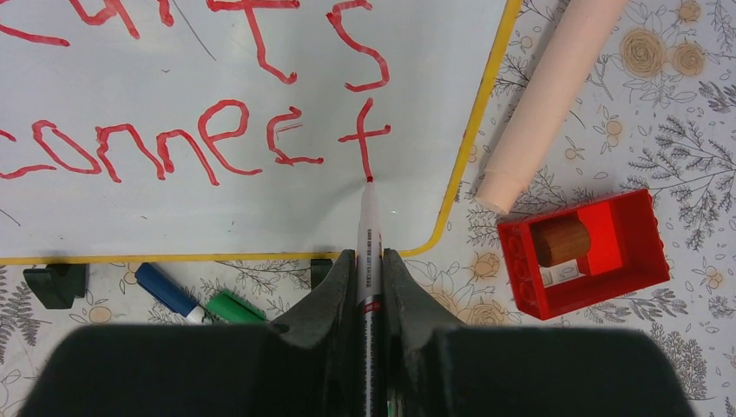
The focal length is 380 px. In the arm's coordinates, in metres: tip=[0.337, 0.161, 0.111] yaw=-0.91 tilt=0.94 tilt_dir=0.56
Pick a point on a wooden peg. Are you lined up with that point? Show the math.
Wooden peg: pixel (561, 241)
Where the gripper would land if lowered vertically: (369, 259)
Gap right in the picture ≈ 0.135 m
Gap up in the picture ≈ 0.004 m
Picture right, in the arm's axes = (cos(yaw), sin(yaw)) = (cos(-0.91), sin(-0.91)) = (0.614, -0.790)
Picture up, in the arm's axes = (-sin(yaw), cos(yaw)) = (0.790, 0.614)
Move = gap right * picture right + gap up * picture up = 0.135 * (0.614, -0.790) + 0.004 * (0.790, 0.614) = (0.086, -0.104) m
New position = tip + move = (0.337, 0.161) + (0.086, -0.104) = (0.423, 0.057) m
Distance to move = sqrt(0.086^2 + (-0.104)^2) = 0.135 m
Lined up (within 0.02 m)? 0.135 >= 0.02, so no
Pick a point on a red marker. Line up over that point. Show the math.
Red marker: pixel (368, 221)
Where the gripper would land if lowered vertically: (369, 259)
Gap right in the picture ≈ -0.001 m
Gap up in the picture ≈ 0.015 m
Picture right, in the arm's axes = (cos(yaw), sin(yaw)) = (cos(-0.91), sin(-0.91)) = (0.614, -0.790)
Picture up, in the arm's axes = (-sin(yaw), cos(yaw)) = (0.790, 0.614)
Move = gap right * picture right + gap up * picture up = -0.001 * (0.614, -0.790) + 0.015 * (0.790, 0.614) = (0.011, 0.010) m
New position = tip + move = (0.337, 0.161) + (0.011, 0.010) = (0.348, 0.171) m
Distance to move = sqrt(0.011^2 + 0.010^2) = 0.015 m
Already lined up (within 0.02 m)? 0.015 < 0.02, so yes
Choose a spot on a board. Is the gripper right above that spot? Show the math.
Board: pixel (174, 213)
Where the gripper would land if lowered vertically: (369, 259)
Gap right in the picture ≈ -0.095 m
Gap up in the picture ≈ 0.022 m
Picture right, in the arm's axes = (cos(yaw), sin(yaw)) = (cos(-0.91), sin(-0.91)) = (0.614, -0.790)
Picture up, in the arm's axes = (-sin(yaw), cos(yaw)) = (0.790, 0.614)
Move = gap right * picture right + gap up * picture up = -0.095 * (0.614, -0.790) + 0.022 * (0.790, 0.614) = (-0.041, 0.089) m
New position = tip + move = (0.337, 0.161) + (-0.041, 0.089) = (0.296, 0.250) m
Distance to move = sqrt((-0.041)^2 + 0.089^2) = 0.098 m
Lined up (within 0.02 m)? 0.098 >= 0.02, so no
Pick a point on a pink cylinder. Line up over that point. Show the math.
Pink cylinder: pixel (548, 96)
Where the gripper would land if lowered vertically: (369, 259)
Gap right in the picture ≈ 0.130 m
Gap up in the picture ≈ 0.100 m
Picture right, in the arm's axes = (cos(yaw), sin(yaw)) = (cos(-0.91), sin(-0.91)) = (0.614, -0.790)
Picture up, in the arm's axes = (-sin(yaw), cos(yaw)) = (0.790, 0.614)
Move = gap right * picture right + gap up * picture up = 0.130 * (0.614, -0.790) + 0.100 * (0.790, 0.614) = (0.159, -0.041) m
New position = tip + move = (0.337, 0.161) + (0.159, -0.041) = (0.496, 0.120) m
Distance to move = sqrt(0.159^2 + (-0.041)^2) = 0.164 m
Already lined up (within 0.02 m)? 0.164 >= 0.02, so no
